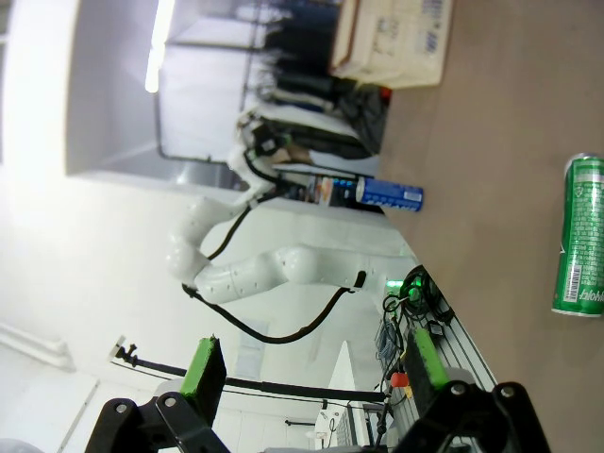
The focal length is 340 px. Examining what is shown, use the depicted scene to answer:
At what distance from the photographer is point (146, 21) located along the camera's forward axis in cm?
176.5

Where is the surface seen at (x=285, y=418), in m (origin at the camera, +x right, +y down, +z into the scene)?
(-0.112, 1.256, 2.143)

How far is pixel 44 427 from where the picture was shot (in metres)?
1.645

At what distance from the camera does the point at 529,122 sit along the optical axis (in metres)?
0.354

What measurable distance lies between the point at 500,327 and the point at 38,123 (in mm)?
2257

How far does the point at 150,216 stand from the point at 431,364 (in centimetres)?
176.3

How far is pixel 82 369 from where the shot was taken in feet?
6.641

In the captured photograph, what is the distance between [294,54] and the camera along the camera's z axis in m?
1.534

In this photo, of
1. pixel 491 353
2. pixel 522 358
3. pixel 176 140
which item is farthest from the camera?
pixel 176 140

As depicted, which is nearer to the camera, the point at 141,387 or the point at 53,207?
the point at 53,207

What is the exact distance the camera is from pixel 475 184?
0.483 metres

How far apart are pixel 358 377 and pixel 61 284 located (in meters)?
1.880

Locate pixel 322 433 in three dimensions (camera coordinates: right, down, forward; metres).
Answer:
(0.072, 0.717, 1.109)

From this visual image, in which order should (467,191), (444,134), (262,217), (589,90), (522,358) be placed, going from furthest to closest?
(262,217) → (444,134) → (467,191) → (522,358) → (589,90)

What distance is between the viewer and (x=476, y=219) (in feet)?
1.538

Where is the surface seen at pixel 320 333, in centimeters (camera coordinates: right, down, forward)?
(9.4, 51.5, 174.6)

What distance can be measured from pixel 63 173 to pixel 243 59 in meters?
1.232

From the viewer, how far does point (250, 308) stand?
171.3 centimetres

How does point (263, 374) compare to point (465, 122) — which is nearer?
point (465, 122)

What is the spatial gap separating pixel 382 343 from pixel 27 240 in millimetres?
2142

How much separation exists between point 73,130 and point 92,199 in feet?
1.439

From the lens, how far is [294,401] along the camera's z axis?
6.896ft
